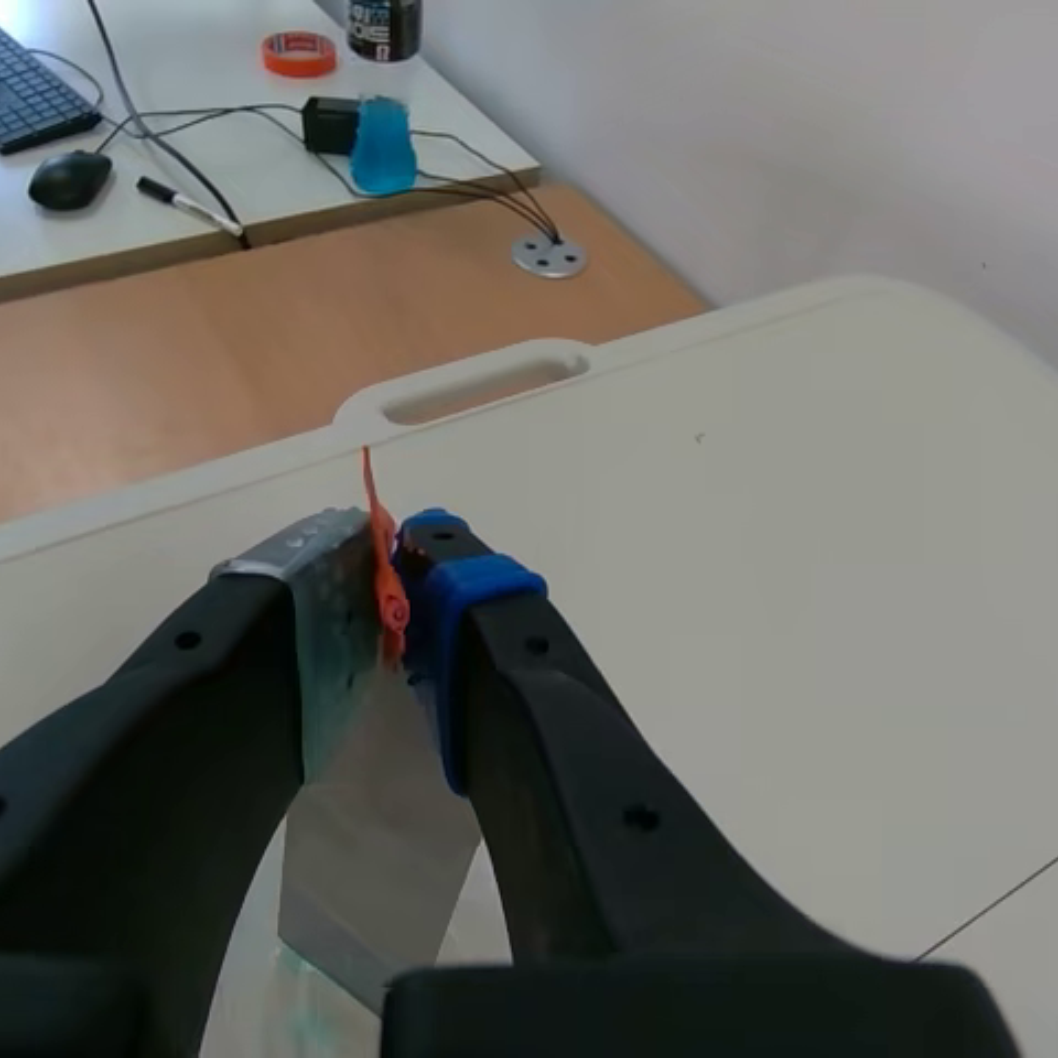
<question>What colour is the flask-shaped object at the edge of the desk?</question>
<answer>It is blue.</answer>
<question>width of the mouse near (x=69, y=179) (cm)? Answer in JSON.</question>
<answer>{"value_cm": 6.9}</answer>
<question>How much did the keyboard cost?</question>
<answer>I can't tell the keyboard's price from the photo.</answer>
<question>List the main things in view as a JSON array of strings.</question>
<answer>["keyboard", "computer mouse", "marker pen", "roll of tape", "dark container", "blue flask-shaped object", "black box-shaped adapter", "cables", "round metal cable outlet", "pale board with a handle slot", "gripper jaws", "thin orange-red object", "wall"]</answer>
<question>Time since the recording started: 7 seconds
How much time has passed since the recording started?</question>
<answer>7 seconds have passed since the recording started.</answer>
